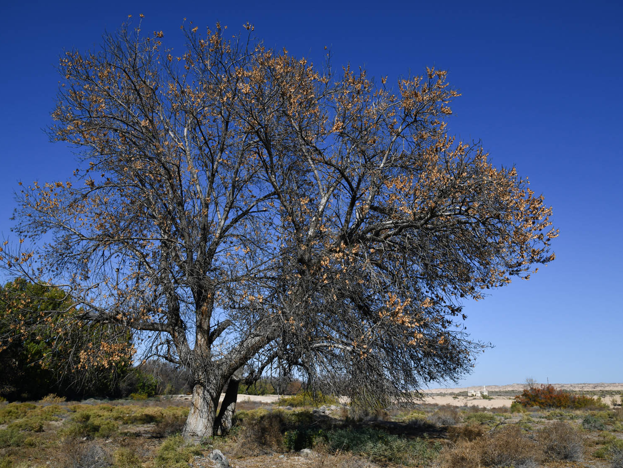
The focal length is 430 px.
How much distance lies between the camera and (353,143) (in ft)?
39.9

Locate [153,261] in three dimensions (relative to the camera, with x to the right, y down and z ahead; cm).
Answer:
(-428, 74, 1165)

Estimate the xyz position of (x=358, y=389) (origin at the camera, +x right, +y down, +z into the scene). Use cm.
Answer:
(107, 351, 966)

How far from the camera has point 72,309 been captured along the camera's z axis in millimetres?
10757

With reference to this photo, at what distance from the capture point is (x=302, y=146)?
1151 centimetres

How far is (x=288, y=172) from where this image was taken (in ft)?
38.7

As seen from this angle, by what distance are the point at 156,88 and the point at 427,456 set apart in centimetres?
1269

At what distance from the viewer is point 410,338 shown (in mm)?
9653

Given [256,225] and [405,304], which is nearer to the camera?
[405,304]

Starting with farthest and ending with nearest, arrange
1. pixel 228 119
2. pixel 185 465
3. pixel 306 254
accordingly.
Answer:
pixel 228 119 > pixel 306 254 > pixel 185 465

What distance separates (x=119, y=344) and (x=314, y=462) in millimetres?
5191

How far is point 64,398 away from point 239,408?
12482 millimetres

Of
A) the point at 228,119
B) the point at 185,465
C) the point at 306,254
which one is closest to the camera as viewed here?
the point at 185,465

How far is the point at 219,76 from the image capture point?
37.9 ft

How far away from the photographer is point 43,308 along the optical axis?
1149cm

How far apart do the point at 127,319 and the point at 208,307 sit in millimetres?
2252

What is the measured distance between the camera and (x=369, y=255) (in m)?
11.0

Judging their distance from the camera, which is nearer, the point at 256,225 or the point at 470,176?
the point at 470,176

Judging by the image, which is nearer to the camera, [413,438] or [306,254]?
[306,254]

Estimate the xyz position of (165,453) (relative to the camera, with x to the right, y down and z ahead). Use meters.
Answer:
(-3.22, 4.82, 9.44)

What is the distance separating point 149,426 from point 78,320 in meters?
8.43

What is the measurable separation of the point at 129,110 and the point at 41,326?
6.28 m

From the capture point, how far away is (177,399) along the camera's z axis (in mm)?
40710
